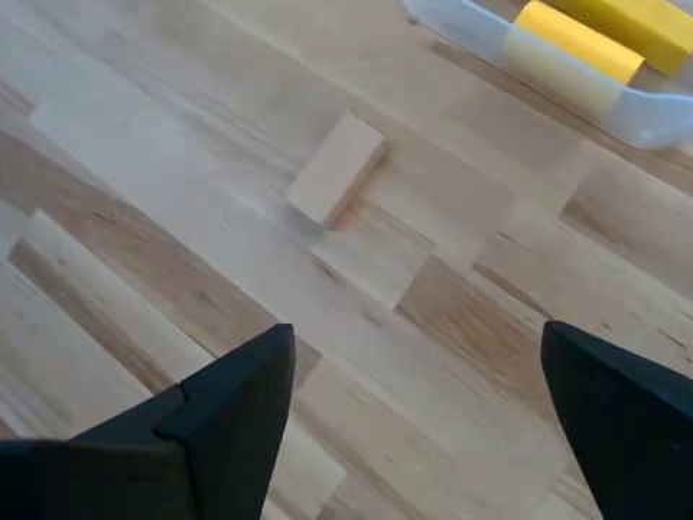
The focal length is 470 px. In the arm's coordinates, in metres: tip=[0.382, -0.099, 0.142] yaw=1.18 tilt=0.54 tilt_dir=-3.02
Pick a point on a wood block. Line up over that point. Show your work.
Wood block: at (348, 153)
Going straight down, the gripper lands at: (475, 324)
Error right in the image ≈ -0.066 m
Error up in the image ≈ 0.095 m
Image right, in the arm's axes = (cos(yaw), sin(yaw)) = (cos(1.18), sin(1.18)) = (0.381, 0.925)
Image up, in the arm's axes = (-sin(yaw), cos(yaw)) = (-0.925, 0.381)
Move = error right * image right + error up * image up = -0.066 * (0.381, 0.925) + 0.095 * (-0.925, 0.381) = (-0.113, -0.025) m
Goal = tip + move = (0.382, -0.099) + (-0.113, -0.025) = (0.269, -0.124) m
Length of the move = sqrt((-0.113)^2 + (-0.025)^2) = 0.116 m
Lined up already (within 0.02 m)? 0.116 >= 0.02, so no
